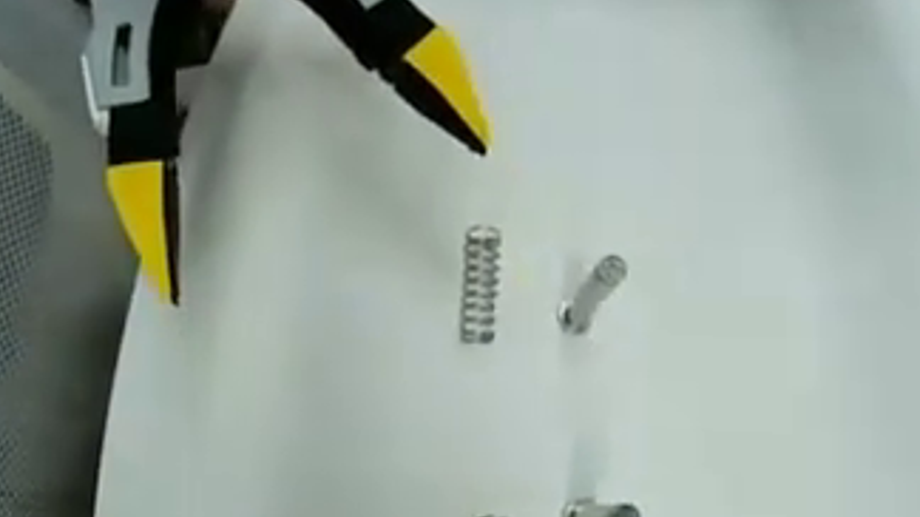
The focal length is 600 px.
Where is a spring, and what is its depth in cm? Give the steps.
Pixel: (484, 240)
Edges: (477, 342), (483, 226)
Apparent size = sqrt((483 - 477)^2 + (342 - 226)^2) = 116 px
Actual size ≈ 5.4 cm
Distance = focal length * actual size / apparent size = 600 * 5.4 / 116 = 27.9 cm
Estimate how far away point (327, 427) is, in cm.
24.5
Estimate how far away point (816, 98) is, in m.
0.34
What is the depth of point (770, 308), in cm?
28.4
